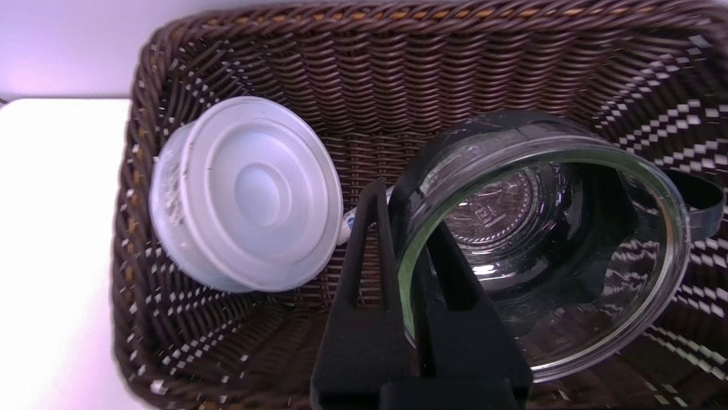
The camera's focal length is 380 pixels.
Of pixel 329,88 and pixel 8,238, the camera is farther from pixel 8,238.
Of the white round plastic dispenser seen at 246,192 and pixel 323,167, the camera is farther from pixel 323,167.
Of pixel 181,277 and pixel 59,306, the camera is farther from pixel 59,306.
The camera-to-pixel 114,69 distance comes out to 27.7 centimetres.
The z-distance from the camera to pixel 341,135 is 28.5 centimetres.
